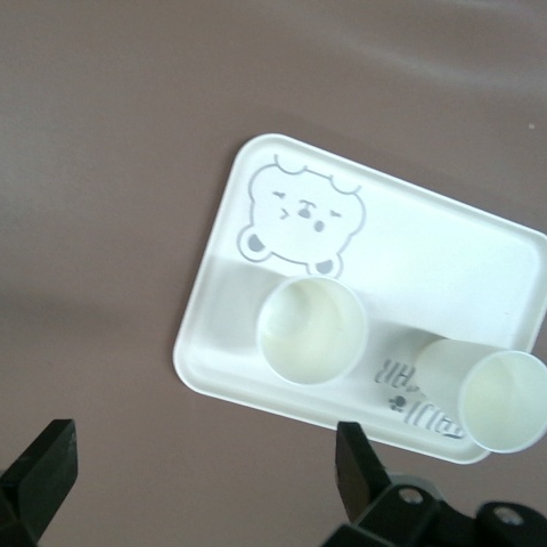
[request] Before grasping the tray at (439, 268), does the gripper need to go left? Answer yes or no.
[reply] No
[request] Side offset from my fingertips to the cup at (499, 392)?
[reply] About 22.8 centimeters right, I think.
[request] What is the projected distance from the fingertips to the cup at (499, 392) along the approach direction?
[reply] Roughly 19.2 centimeters.
[request] wrist cam: the tray above or below the jaws' center line, how far
[reply] Move 5.1 centimeters up.
[request] Distance the end effector must still advance to come level with the tray?
[reply] About 23.2 centimeters.
